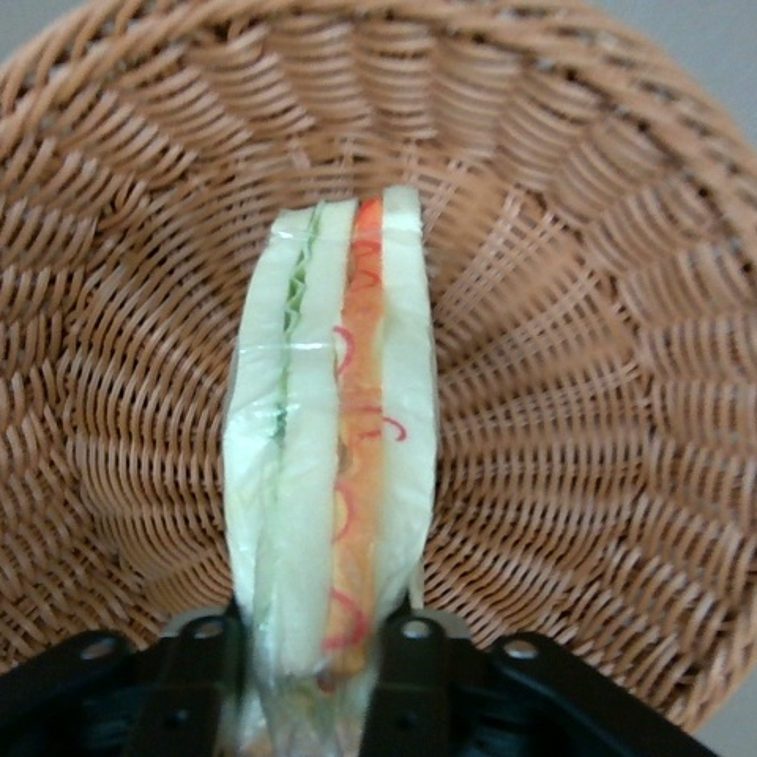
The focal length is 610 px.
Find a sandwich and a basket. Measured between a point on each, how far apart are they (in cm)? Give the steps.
Sandwich: at (333, 473), depth: about 13.3 cm
Basket: at (625, 396), depth: about 21.2 cm
Difference in the image plane: about 9.7 cm
Depth difference = 21.2 - 13.3 = 7.9 cm
Straight-line distance = sqrt(difference in the image plane^2 + depth difference^2) = sqrt(9.7^2 + 7.9^2) = 12.5 cm
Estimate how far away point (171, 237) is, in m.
0.213
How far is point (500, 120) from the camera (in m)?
0.176
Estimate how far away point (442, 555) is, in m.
0.236
